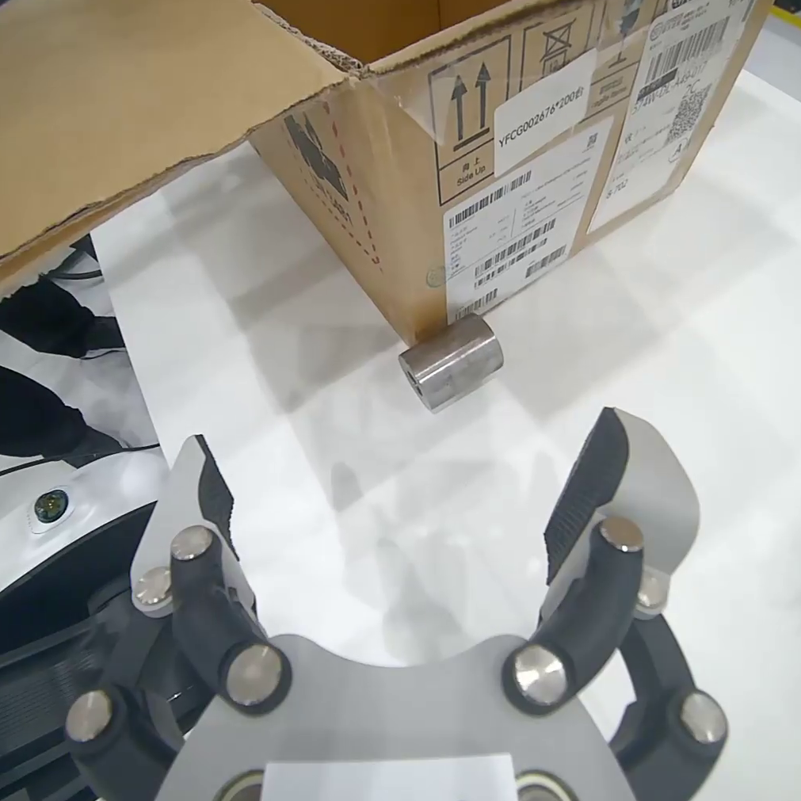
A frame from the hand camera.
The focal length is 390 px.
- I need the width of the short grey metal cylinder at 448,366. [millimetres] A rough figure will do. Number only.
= 40
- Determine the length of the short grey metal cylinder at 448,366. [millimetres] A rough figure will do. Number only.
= 58
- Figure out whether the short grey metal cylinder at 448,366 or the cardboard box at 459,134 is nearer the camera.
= cardboard box
